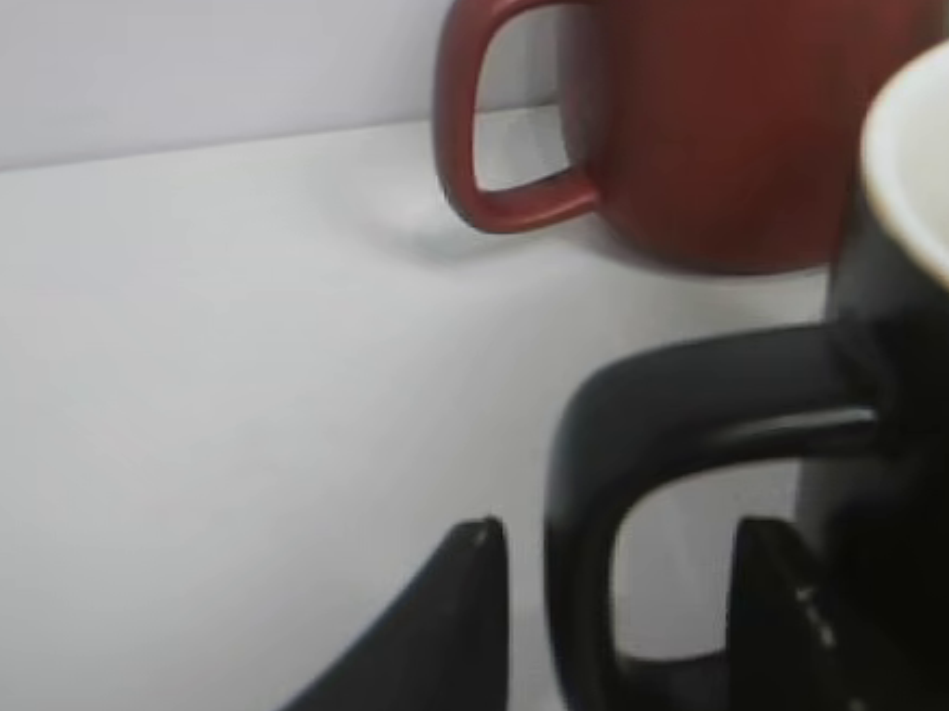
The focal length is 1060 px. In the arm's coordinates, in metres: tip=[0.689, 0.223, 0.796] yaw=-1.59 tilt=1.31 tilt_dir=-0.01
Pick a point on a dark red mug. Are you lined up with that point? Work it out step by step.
Dark red mug: pixel (755, 48)
Spot straight below the gripper: (615, 627)
Offset right in the image ≈ 0.028 m
Offset up in the image ≈ 0.117 m
Image right, in the arm's axes = (cos(yaw), sin(yaw)) = (cos(-1.59), sin(-1.59)) = (-0.019, -1.000)
Image up, in the arm's axes = (-sin(yaw), cos(yaw)) = (1.000, -0.019)
Move = offset right × image right + offset up × image up = 0.028 × (-0.019, -1.000) + 0.117 × (1.000, -0.019) = (0.116, -0.030) m
Target = tip + move = (0.689, 0.223) + (0.116, -0.030) = (0.805, 0.193) m
Length of the move = √(0.116² + (-0.030)²) = 0.120 m
Lined up (within 0.02 m)? 0.120 ≥ 0.02, so no
